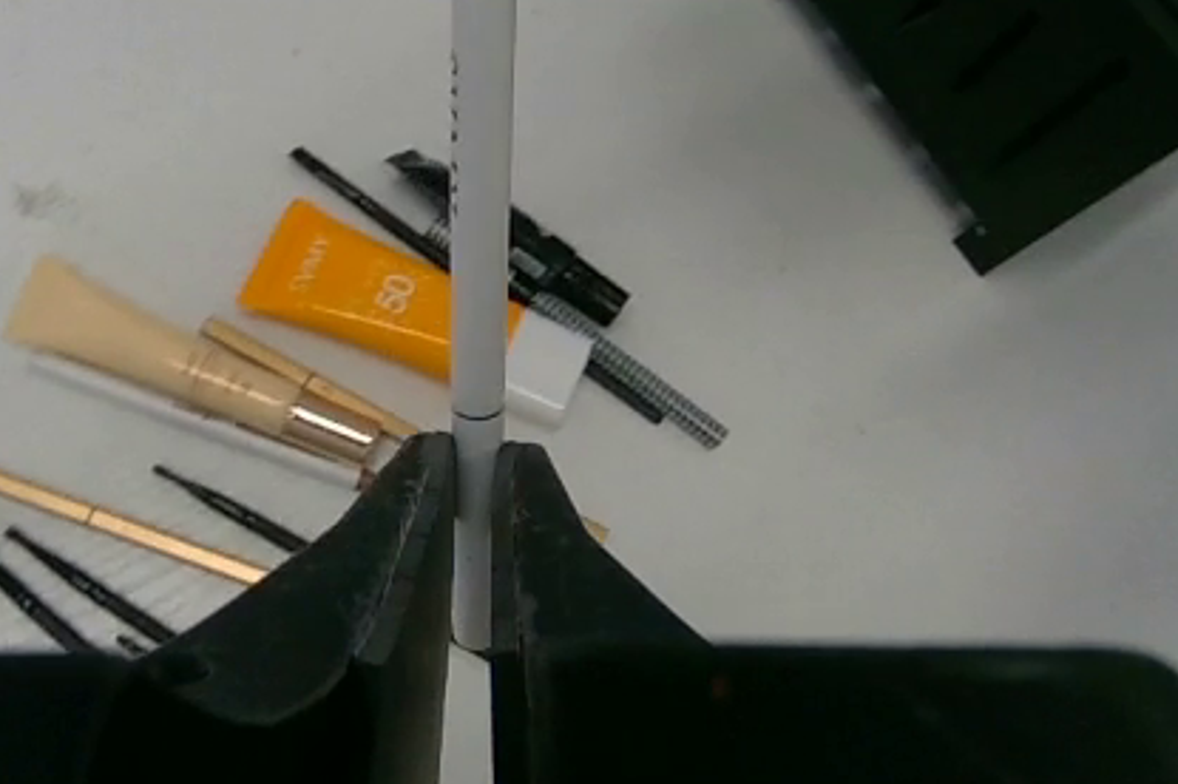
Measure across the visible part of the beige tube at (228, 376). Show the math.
Physical size ≈ 12.3 cm
Edge pixels: (22, 294), (375, 436)
Apparent size = sqrt((375 - 22)^2 + (436 - 294)^2) = 380 px
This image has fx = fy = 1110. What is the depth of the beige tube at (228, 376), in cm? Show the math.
Distance from the camera = focal length * physical size / apparent size = 1110 * 12.3 / 380 = 35.9 cm
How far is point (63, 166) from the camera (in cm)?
38.1
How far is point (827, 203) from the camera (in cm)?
44.2
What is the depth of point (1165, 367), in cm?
45.1
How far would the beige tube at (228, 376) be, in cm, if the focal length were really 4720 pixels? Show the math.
Distance from the camera = focal length * physical size / apparent size = 4720 * 12.3 / 380 = 152.8 cm
